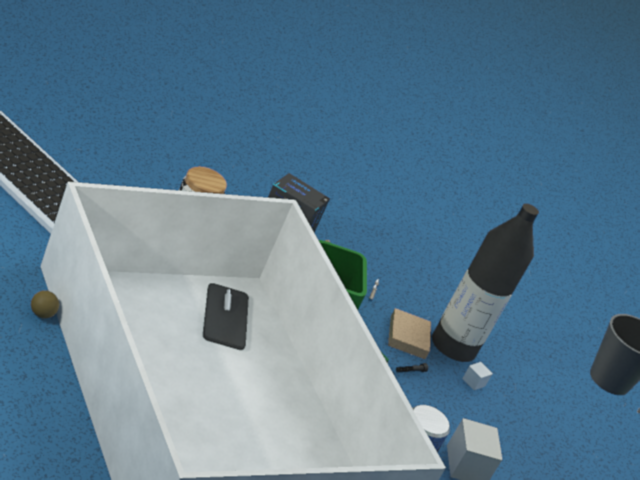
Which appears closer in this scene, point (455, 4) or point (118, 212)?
point (118, 212)

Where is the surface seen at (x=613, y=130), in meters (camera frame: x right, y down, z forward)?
(0.747, -0.279, 3.433)

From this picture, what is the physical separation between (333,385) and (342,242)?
19.11 inches

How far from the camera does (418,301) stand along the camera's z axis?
2480mm

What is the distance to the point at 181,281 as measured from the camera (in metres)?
2.259

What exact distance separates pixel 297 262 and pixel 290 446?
1.117ft

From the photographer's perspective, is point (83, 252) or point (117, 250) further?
point (117, 250)

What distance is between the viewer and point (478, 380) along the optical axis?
2.314 m

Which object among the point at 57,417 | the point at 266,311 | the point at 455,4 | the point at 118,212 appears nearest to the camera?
the point at 57,417

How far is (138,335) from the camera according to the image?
210.8cm

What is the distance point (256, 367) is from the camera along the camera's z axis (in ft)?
7.062

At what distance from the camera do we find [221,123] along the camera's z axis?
8.962 feet

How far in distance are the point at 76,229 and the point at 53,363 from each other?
20.3 cm

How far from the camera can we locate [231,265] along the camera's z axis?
2.303 meters

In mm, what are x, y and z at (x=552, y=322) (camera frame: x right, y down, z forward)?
(447, 159, 2593)

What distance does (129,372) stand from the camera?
5.961 feet

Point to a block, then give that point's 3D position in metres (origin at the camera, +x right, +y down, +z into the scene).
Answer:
[477, 376], at (0.270, 0.234, 2.315)

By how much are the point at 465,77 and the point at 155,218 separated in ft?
4.560
